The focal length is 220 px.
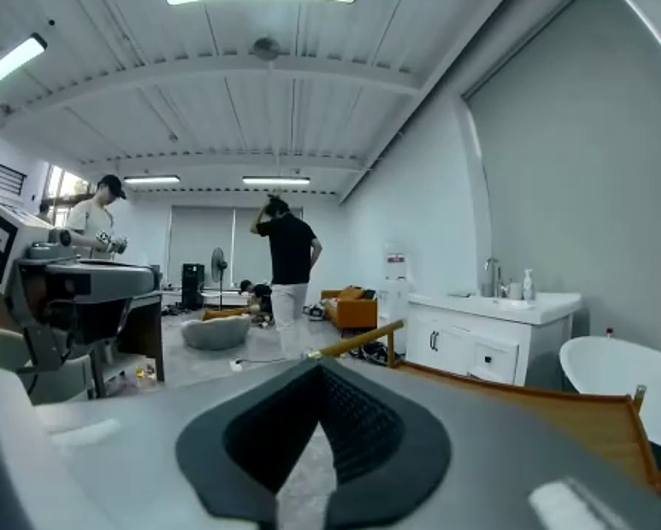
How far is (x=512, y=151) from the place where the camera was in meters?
1.347

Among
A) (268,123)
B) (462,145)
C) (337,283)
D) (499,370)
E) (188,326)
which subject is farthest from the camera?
(337,283)

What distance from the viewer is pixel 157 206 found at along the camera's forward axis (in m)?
4.681

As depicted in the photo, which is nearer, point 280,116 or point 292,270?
point 292,270

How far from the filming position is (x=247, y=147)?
3.256 metres

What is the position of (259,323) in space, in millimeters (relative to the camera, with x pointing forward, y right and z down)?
(3780, -1243, 1048)

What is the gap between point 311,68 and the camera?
5.294ft

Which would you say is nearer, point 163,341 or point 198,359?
point 198,359

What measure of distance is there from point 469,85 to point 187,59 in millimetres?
2745

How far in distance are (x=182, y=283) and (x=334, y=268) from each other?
3.619 meters

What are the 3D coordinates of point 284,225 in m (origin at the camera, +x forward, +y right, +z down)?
(2.099, -0.445, -0.379)

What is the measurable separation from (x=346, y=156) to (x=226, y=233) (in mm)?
3461

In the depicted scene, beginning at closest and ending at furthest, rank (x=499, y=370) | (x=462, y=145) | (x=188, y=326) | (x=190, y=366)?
1. (x=499, y=370)
2. (x=462, y=145)
3. (x=190, y=366)
4. (x=188, y=326)

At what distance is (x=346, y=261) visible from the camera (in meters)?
5.348

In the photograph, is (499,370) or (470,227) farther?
(470,227)

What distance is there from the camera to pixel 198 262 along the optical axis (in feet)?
16.680

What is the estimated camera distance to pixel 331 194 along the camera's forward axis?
5.322 metres

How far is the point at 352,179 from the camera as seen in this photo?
4.338m

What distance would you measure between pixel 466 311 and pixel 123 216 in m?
7.127

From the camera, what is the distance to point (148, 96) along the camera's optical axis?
1.744 meters

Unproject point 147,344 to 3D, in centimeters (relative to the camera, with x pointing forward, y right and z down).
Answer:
(152.3, -155.1, 71.4)

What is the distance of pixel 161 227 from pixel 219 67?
4.744 metres

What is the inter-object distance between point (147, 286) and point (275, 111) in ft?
9.982
